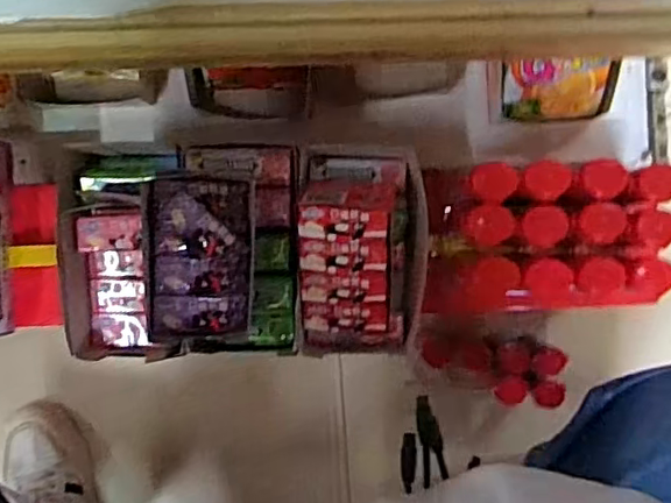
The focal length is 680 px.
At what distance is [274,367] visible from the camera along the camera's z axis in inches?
31.55

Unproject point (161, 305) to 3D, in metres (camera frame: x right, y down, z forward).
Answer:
(-0.125, 0.039, 0.493)

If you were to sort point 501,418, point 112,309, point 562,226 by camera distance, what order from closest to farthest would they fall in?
point 562,226 → point 112,309 → point 501,418

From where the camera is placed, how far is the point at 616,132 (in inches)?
25.39

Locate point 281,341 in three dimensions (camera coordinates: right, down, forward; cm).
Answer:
(-4.3, 7.2, 53.9)

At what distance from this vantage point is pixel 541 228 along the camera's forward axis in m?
0.493

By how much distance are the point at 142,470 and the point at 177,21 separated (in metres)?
0.558

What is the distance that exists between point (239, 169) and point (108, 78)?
21.1 cm

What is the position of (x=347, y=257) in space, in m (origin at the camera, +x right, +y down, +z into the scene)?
(0.009, 0.005, 0.503)

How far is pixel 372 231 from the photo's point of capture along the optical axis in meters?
0.490

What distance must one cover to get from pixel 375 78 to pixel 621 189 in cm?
26.8

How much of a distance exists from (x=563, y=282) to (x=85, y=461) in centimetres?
55.4

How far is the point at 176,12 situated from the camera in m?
0.408

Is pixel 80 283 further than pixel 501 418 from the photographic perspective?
No

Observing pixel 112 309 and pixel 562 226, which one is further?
pixel 112 309

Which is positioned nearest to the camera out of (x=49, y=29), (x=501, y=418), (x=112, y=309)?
(x=49, y=29)

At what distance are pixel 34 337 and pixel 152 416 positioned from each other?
16.5 cm

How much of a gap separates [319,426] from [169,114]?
0.391 metres

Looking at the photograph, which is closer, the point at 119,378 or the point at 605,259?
the point at 605,259

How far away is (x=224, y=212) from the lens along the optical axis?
49.0cm

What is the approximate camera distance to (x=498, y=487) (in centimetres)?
27.2

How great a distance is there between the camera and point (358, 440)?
784 mm

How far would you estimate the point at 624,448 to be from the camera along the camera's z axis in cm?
52.9
